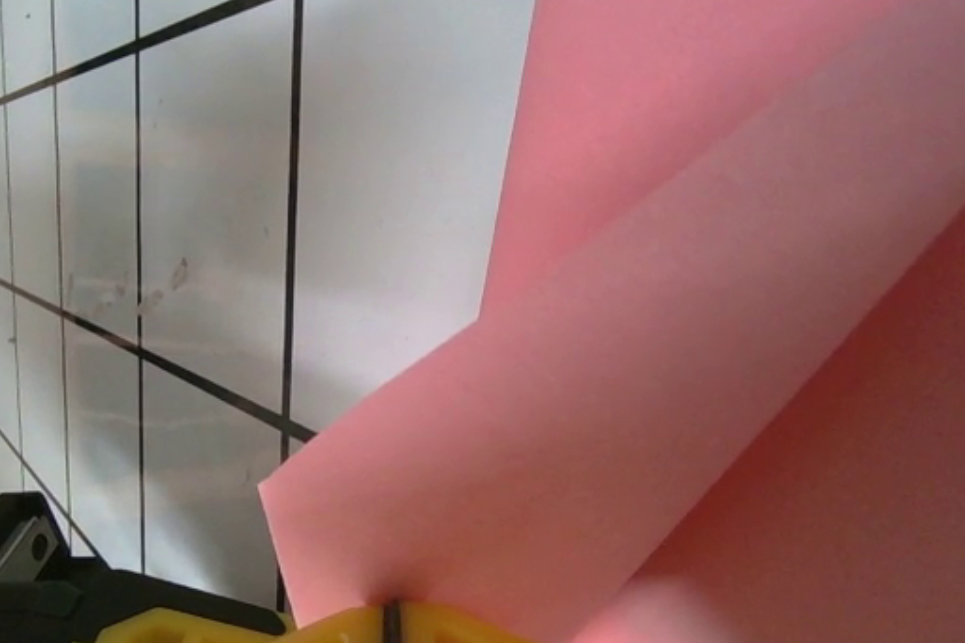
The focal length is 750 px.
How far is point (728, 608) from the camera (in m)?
0.094
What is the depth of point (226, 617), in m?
0.149
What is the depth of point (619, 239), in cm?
8.5
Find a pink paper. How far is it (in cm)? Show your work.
Location: (505, 484)
Endpoints: (598, 233), (750, 438)
Size in pixels = √((750 − 598)² + (438 − 233)²) = 255 px
True size ≈ 3.1 cm
Depth = focal length × true size ÷ size in pixels = 750 × 3.1 ÷ 255 = 9.1 cm
